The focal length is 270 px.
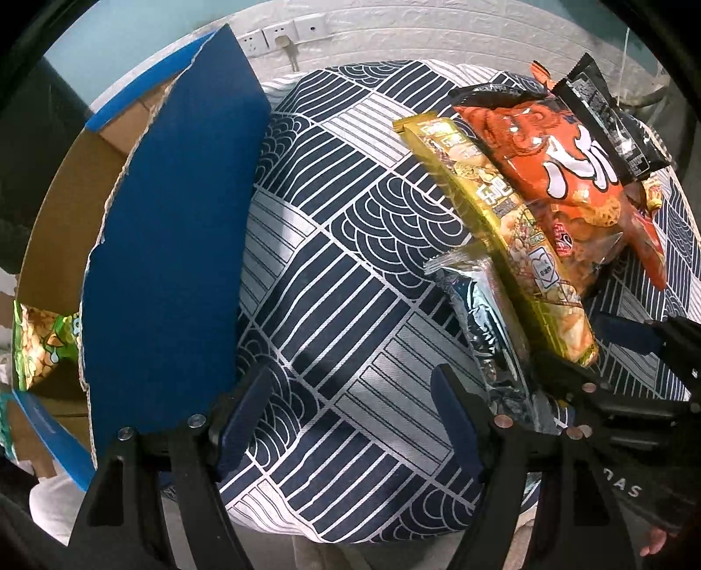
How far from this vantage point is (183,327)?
0.111 m

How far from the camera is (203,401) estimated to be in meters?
0.119

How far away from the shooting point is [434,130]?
15.8cm

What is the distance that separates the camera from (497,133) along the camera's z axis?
124 millimetres

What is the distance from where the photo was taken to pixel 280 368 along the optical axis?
145 millimetres

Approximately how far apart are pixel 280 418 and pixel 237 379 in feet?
0.134

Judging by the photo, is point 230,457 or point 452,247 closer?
point 230,457

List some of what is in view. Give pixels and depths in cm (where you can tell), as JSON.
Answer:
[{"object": "blue cardboard box", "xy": [171, 245], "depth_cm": 10.2}, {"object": "green snack bag", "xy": [42, 346]}]

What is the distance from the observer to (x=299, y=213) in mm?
166

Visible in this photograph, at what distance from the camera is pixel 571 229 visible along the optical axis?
120 millimetres

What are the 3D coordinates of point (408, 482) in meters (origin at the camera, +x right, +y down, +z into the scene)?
(0.033, 0.104, 0.122)

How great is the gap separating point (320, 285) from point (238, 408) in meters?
0.090

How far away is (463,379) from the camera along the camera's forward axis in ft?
0.469

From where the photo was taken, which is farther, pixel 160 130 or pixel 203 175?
pixel 203 175

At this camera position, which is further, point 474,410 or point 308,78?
point 308,78

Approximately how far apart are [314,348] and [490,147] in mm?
167

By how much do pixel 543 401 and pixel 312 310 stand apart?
0.481 feet

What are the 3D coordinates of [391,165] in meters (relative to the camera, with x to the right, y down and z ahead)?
(0.032, -0.098, 0.184)
